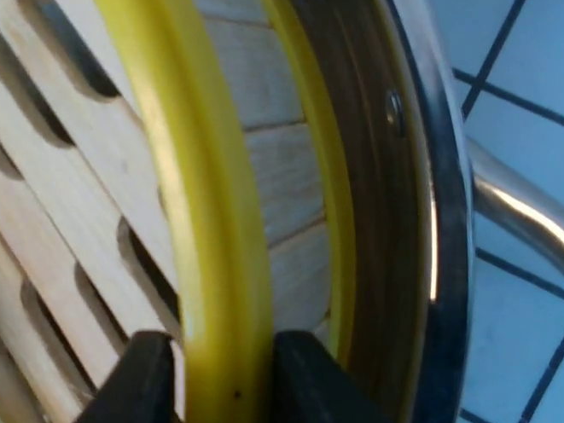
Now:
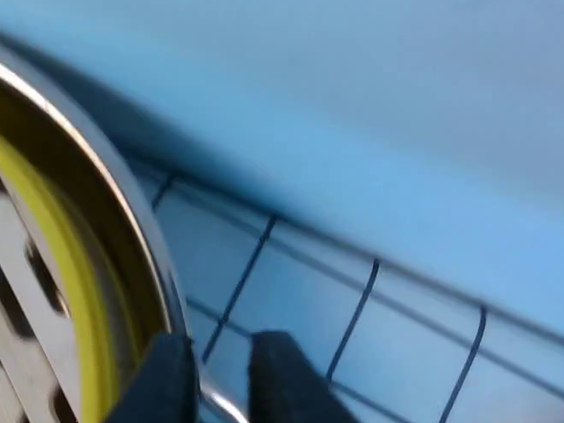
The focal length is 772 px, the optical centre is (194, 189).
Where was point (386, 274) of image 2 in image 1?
out of view
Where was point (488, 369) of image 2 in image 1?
out of view
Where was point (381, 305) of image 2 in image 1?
out of view
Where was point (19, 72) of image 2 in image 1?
out of view
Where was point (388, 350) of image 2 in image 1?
out of view
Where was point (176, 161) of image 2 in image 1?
out of view
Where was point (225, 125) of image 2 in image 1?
out of view
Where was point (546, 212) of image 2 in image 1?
out of view
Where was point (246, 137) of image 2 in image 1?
out of view
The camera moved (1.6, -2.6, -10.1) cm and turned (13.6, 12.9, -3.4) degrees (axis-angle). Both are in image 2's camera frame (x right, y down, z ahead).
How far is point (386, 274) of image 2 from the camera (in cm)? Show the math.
Same point in image 1: out of view, so can't triangulate
Estimated depth ≈ 32.5 cm
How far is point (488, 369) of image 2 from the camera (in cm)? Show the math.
Same point in image 1: out of view, so can't triangulate
Estimated depth ≈ 31.5 cm
